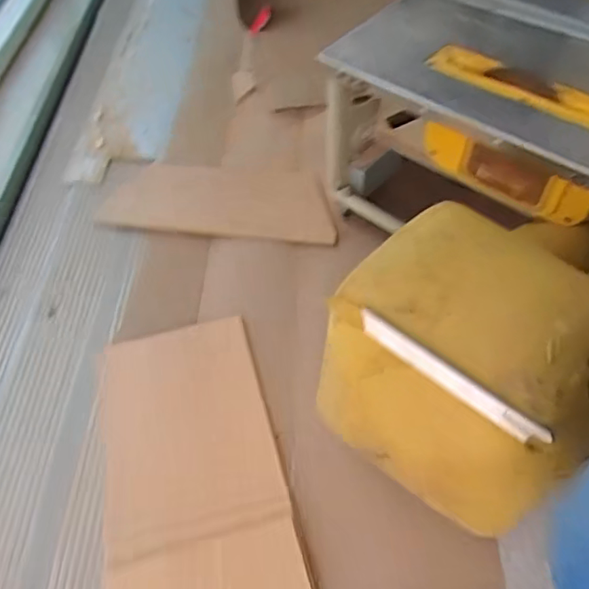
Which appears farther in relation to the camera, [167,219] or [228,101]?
[228,101]

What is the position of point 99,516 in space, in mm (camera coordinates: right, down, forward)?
(-218, 246, 606)

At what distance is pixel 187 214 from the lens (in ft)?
2.826

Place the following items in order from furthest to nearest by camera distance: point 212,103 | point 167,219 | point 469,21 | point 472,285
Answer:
point 212,103 → point 167,219 → point 469,21 → point 472,285

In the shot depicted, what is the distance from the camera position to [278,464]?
648mm

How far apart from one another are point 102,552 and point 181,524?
0.088 m

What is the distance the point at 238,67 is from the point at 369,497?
2.784 ft

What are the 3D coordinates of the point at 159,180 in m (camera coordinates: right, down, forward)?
(-0.235, -0.199, 0.914)

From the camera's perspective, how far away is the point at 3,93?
1.166 metres

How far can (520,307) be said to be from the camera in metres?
0.464

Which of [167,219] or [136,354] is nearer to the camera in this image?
[136,354]

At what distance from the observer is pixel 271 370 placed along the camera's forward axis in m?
0.724

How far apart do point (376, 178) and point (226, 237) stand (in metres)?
0.248

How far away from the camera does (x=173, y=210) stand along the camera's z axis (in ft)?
2.856

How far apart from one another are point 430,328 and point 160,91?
0.846m

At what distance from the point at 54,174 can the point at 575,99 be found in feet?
2.511

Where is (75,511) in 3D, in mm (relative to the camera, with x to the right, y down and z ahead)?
(-249, 245, 613)

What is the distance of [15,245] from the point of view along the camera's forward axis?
2.673 ft

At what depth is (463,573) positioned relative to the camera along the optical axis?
59.6 centimetres

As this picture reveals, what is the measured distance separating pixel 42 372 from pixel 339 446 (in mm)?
403

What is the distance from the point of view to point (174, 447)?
2.128ft

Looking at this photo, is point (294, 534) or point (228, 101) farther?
point (228, 101)

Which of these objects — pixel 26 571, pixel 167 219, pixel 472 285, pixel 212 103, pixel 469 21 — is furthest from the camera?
pixel 212 103
